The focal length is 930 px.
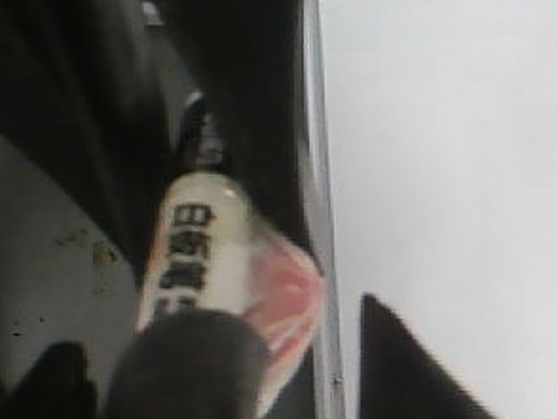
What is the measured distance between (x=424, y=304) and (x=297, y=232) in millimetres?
285

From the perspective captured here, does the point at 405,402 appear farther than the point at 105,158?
No

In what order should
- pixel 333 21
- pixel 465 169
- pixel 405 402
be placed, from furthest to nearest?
pixel 333 21 → pixel 465 169 → pixel 405 402

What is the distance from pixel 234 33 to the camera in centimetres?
13.3

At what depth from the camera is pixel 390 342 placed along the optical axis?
11.2cm

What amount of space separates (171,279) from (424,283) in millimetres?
314

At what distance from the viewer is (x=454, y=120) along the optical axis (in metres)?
0.442

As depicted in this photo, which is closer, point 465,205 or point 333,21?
point 465,205

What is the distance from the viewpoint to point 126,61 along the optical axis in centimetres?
14.9

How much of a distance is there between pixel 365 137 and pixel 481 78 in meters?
0.074

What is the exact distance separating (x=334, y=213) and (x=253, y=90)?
35.5cm

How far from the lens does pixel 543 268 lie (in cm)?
39.4

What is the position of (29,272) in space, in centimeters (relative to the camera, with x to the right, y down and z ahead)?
(-31.0, 7.8, 115.2)

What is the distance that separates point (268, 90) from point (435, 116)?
32.0 cm

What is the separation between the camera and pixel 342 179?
0.493 metres

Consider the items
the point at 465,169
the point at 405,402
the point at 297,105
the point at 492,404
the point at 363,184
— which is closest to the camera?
the point at 405,402

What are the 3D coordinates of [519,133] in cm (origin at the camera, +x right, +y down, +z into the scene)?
(10.4, -3.3, 41.5)

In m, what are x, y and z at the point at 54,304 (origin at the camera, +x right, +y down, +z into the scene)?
(-0.277, 0.117, 1.147)

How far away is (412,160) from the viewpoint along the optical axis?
1.498 ft

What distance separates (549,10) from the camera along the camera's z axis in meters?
0.418

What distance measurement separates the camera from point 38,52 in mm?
136

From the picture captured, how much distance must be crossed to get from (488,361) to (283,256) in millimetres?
268

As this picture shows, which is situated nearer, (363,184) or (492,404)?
(492,404)
